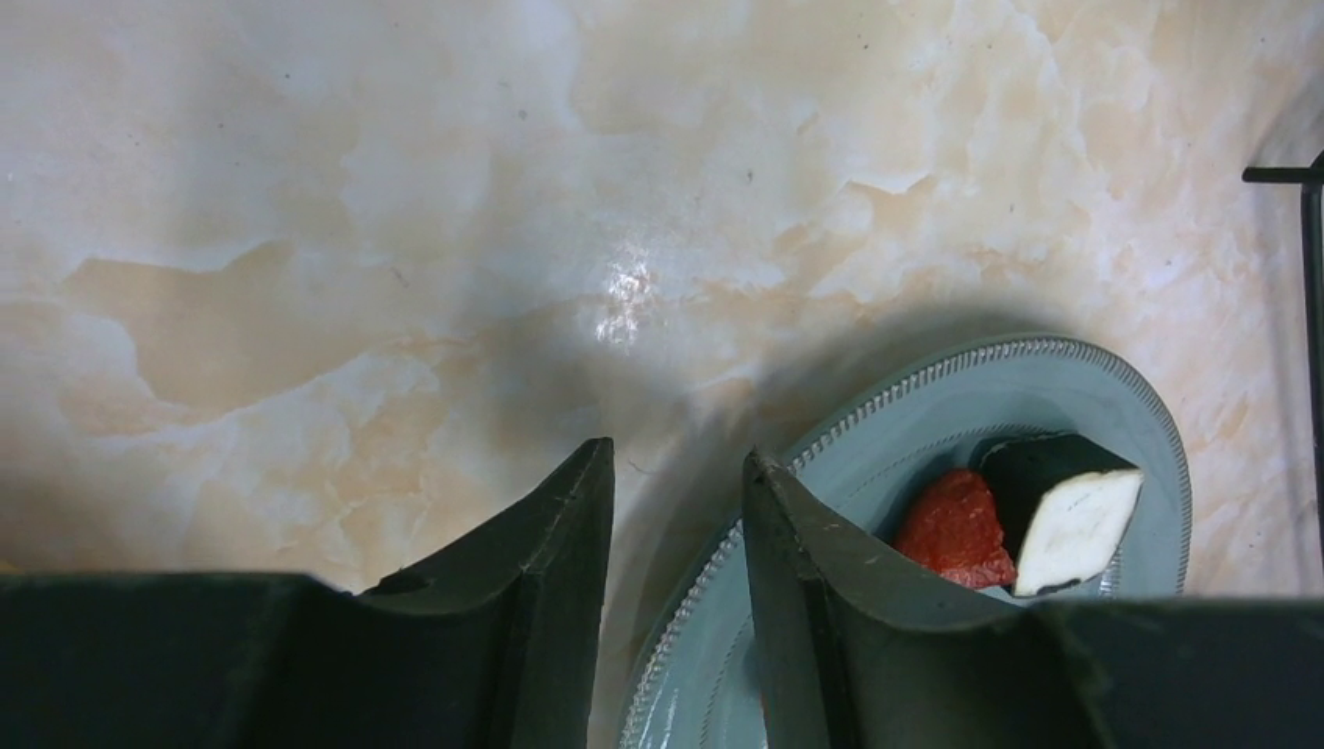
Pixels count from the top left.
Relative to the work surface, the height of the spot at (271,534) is zero centimetres.
